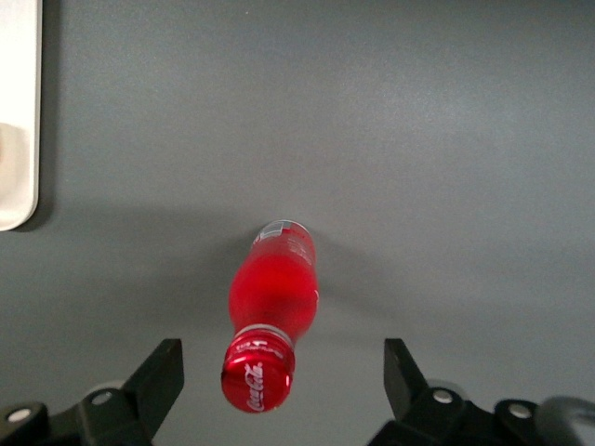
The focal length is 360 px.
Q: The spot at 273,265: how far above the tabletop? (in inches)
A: 4.8 inches
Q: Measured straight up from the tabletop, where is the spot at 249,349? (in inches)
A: 7.2 inches
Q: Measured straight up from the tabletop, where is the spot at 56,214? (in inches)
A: 0.0 inches
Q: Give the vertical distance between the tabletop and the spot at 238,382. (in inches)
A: 7.4 inches
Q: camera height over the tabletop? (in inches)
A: 11.7 inches
